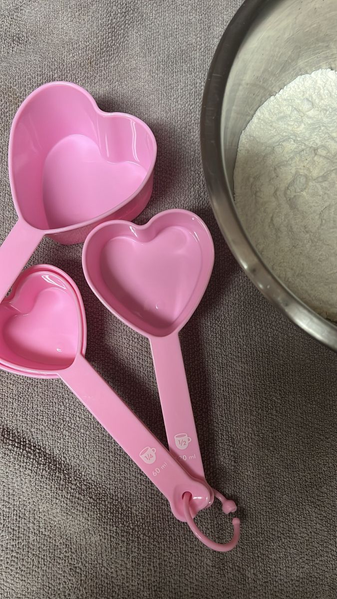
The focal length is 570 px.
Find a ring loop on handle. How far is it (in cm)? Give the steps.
Location: (202, 536)
Edge pixels: (182, 494), (235, 544)
Size in pixels = √((235 − 182)² + (544 − 494)²) = 73 px
True size ≈ 4.0 cm
Depth = focal length × true size / size in pixels = 570 × 4.0 / 73 = 31.2 cm
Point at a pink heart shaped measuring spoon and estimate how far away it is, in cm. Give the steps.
Location: (157, 305)
Edge pixels: (140, 226), (226, 511)
Size in pixels = √((226 − 140)² + (511 − 226)²) = 298 px
True size ≈ 18.1 cm
Depth = focal length × true size / size in pixels = 570 × 18.1 / 298 = 34.6 cm
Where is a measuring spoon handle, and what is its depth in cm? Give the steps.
Location: (134, 438)
Edge pixels: (71, 366), (199, 509)
Size in pixels = √((199 − 71)² + (509 − 366)²) = 192 px
True size ≈ 10.9 cm
Depth = focal length × true size / size in pixels = 570 × 10.9 / 192 = 32.4 cm
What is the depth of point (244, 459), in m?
0.342
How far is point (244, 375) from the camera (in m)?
0.352
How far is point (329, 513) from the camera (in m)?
0.339
